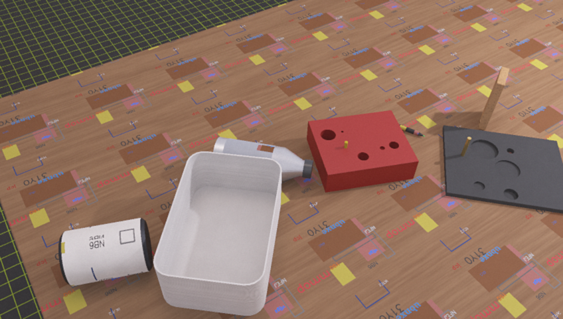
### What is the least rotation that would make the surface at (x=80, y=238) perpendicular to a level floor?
87 degrees

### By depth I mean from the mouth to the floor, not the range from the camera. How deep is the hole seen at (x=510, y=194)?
7 mm

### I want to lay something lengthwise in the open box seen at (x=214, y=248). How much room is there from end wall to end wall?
209 mm

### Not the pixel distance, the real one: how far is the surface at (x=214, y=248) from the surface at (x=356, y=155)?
269 mm

